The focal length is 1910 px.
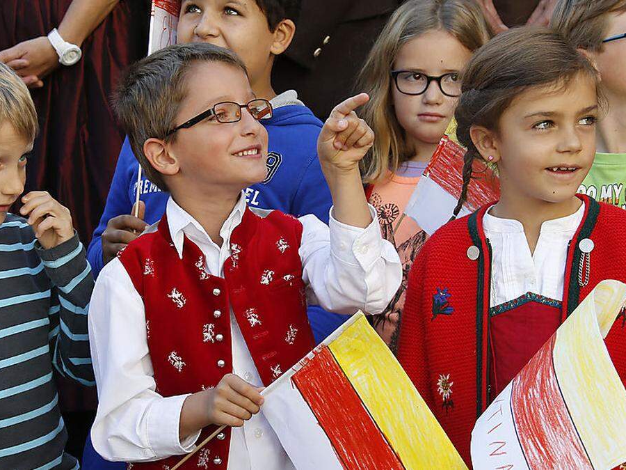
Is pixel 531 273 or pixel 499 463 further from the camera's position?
pixel 531 273

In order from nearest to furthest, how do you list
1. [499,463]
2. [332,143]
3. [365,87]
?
[499,463] < [332,143] < [365,87]

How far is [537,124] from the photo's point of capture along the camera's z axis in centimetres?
443

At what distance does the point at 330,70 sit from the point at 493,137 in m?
2.56

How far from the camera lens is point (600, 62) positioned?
5516mm

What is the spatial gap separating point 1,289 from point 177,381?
756 millimetres

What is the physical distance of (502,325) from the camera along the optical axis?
4.25 m

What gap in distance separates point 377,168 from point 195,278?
1.80 metres

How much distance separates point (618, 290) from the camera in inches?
138

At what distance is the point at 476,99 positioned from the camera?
467 centimetres

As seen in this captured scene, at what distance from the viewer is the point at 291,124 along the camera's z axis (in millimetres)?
5793

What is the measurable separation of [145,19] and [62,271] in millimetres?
2605

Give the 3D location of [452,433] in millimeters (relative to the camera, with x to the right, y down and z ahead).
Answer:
(315, 448, 4314)

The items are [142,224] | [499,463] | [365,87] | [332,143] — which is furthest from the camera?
[365,87]

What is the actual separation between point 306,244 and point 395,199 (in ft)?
4.65

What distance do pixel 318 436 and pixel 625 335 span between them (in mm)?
723

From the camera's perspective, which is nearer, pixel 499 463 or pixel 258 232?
pixel 499 463

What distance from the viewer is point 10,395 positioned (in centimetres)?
477

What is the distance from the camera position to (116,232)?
5263 mm

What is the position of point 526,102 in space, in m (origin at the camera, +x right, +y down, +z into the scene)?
(0.50, -0.31, 4.44)

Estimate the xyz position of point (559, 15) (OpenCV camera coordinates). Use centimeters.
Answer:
(75, -66, 577)

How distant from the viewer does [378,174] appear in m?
6.09

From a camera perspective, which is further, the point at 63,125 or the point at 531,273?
the point at 63,125
